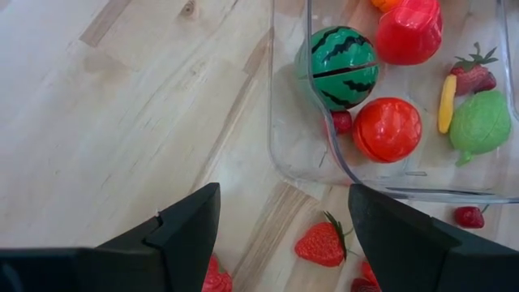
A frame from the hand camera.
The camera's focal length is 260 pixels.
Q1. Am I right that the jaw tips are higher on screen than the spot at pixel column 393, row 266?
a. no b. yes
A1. b

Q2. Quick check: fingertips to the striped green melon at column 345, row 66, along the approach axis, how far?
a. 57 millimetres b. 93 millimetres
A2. b

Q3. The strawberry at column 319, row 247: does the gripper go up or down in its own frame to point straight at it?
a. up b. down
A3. b

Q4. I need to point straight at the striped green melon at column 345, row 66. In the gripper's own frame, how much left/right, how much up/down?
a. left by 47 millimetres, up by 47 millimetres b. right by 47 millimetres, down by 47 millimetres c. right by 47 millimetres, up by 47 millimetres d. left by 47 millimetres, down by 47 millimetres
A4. c

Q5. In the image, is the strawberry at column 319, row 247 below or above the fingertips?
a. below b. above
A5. a

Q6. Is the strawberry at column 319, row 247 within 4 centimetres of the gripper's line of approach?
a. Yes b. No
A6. b

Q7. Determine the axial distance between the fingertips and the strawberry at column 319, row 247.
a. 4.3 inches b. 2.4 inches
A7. b

